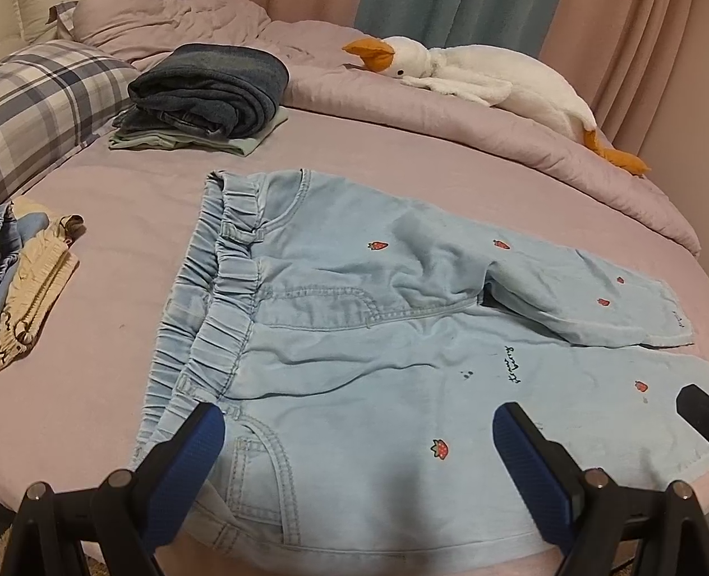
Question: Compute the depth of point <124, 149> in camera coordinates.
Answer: That's 40.0 centimeters.

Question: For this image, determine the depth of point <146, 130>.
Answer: I'd say 39.7 centimeters.

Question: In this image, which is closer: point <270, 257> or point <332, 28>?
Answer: Point <270, 257> is closer.

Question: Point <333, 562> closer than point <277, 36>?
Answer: yes

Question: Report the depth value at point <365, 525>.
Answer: It's 15.3 centimeters away.

